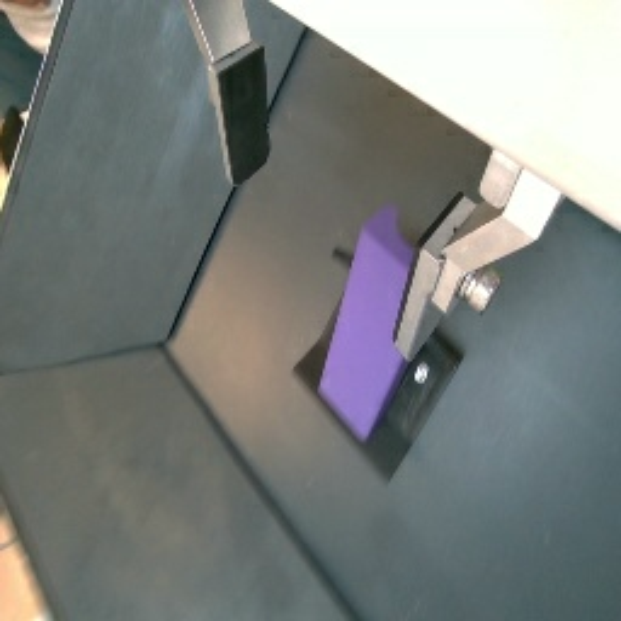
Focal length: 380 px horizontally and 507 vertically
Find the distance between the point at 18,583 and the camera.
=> 900 mm.
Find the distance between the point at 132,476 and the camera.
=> 427 mm.
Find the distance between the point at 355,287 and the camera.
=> 283 mm.
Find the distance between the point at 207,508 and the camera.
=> 416 mm.
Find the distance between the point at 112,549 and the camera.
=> 393 mm.
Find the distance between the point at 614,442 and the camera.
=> 293 mm.
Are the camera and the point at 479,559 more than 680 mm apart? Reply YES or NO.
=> NO.
